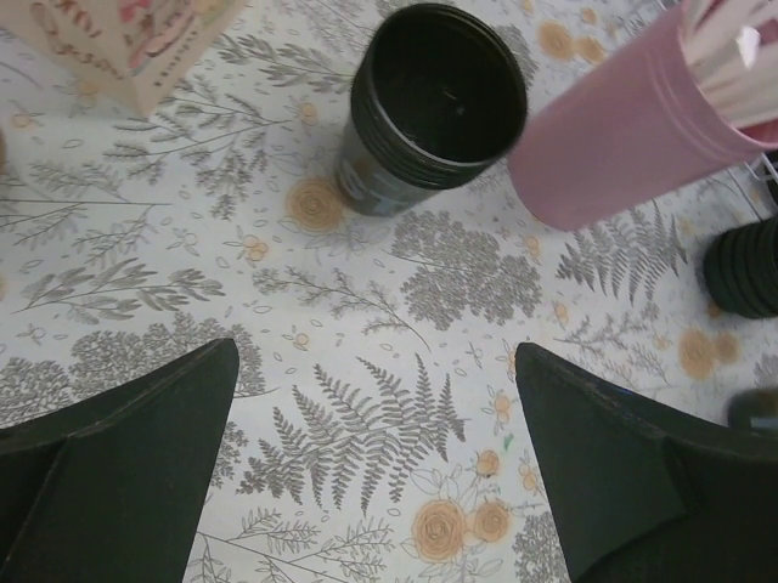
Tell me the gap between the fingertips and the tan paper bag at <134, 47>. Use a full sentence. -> Distance from the claw tips to the tan paper bag at <134, 47> is estimated at 21 centimeters.
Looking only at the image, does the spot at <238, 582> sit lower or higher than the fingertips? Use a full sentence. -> In the image, the spot at <238, 582> appears lower than the fingertips.
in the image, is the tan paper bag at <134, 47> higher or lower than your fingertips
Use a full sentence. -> In the image, the tan paper bag at <134, 47> appears higher than the fingertips.
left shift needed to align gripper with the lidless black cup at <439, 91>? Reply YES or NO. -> NO
